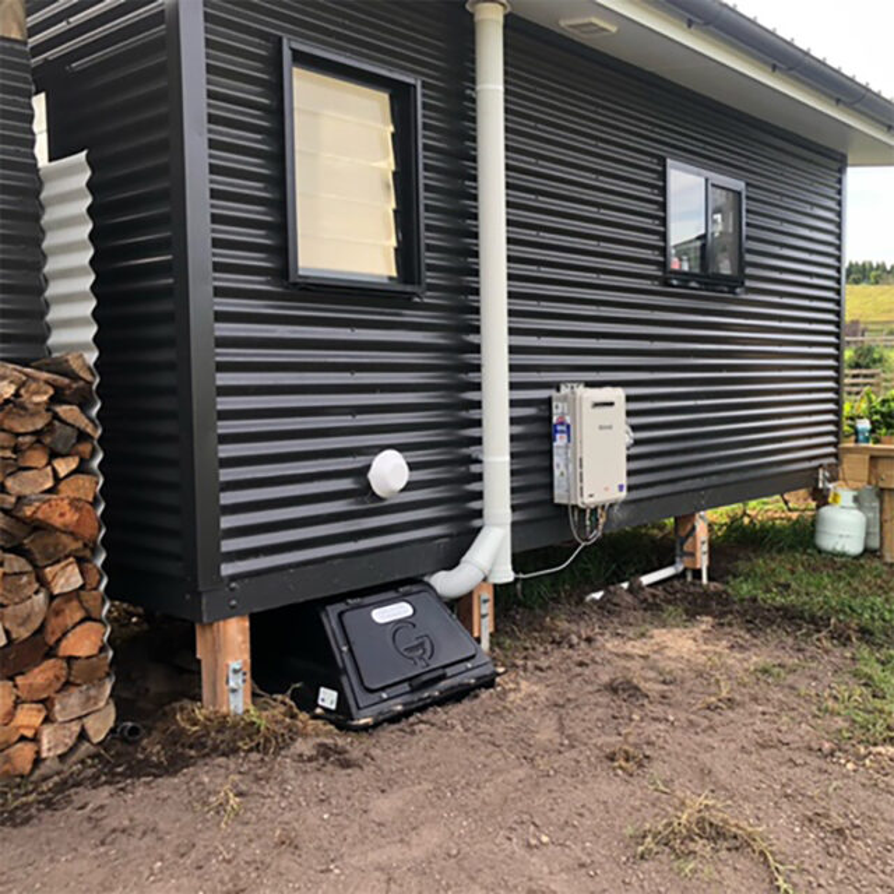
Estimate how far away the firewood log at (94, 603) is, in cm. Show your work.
Endpoints: (80, 604), (108, 604)
Real size ≈ 9.8 cm
Size in the image = 108 − 80 = 28 px
Focal length ≈ 910 px
Distance from the camera = focal length × real size ÷ size in the image = 910 × 9.8 ÷ 28 = 318.5 cm
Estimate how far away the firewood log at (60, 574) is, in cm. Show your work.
Endpoints: (45, 584), (80, 571)
Real size ≈ 13.2 cm
Size in the image = √((80 − 45)² + (584 − 571)²) = 37 px
Distance from the camera = focal length × real size ÷ size in the image = 910 × 13.2 ÷ 37 = 324.6 cm
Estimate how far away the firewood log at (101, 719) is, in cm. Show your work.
Endpoints: (85, 736), (116, 713)
Real size ≈ 14.1 cm
Size in the image = √((116 − 85)² + (736 − 713)²) = 39 px
Distance from the camera = focal length × real size ÷ size in the image = 910 × 14.1 ÷ 39 = 329.0 cm
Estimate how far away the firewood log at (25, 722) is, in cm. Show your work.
Endpoints: (40, 703), (23, 736)
Real size ≈ 12.5 cm
Size in the image = √((40 − 23)² + (736 − 703)²) = 37 px
Distance from the camera = focal length × real size ÷ size in the image = 910 × 12.5 ÷ 37 = 307.4 cm
